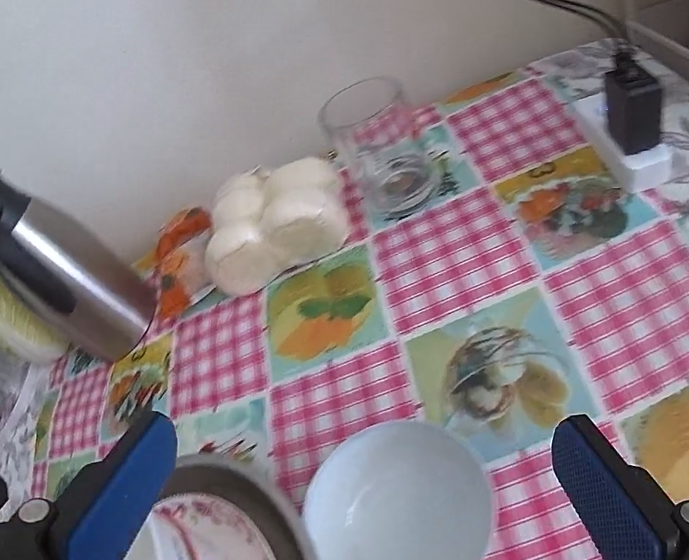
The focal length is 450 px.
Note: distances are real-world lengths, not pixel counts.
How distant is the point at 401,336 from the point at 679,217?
251mm

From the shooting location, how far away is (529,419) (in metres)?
0.269

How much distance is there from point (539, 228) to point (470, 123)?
0.178 m

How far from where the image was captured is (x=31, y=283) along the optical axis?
0.369m

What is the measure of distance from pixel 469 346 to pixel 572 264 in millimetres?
103

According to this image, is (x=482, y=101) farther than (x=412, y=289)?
Yes

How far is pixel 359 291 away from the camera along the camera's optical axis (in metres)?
0.396

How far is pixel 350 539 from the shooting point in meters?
0.246

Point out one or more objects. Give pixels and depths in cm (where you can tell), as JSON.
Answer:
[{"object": "clear glass mug", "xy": [375, 147]}, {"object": "round pale-blue bowl", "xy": [397, 514], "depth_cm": 24.8}, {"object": "pink-checked tablecloth", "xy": [632, 294], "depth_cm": 27.9}]

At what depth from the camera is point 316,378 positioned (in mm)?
368

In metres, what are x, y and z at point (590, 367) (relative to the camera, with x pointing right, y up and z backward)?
(0.165, -0.059, -0.268)

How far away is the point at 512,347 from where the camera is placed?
0.304 meters

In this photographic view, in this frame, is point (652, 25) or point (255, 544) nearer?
point (255, 544)

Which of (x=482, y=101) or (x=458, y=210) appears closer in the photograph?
(x=458, y=210)

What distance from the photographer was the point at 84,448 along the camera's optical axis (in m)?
0.448

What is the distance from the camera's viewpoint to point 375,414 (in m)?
0.325

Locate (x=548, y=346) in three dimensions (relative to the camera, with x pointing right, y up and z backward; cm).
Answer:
(14.3, -4.7, -29.1)

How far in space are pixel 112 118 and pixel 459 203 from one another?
44.3 cm
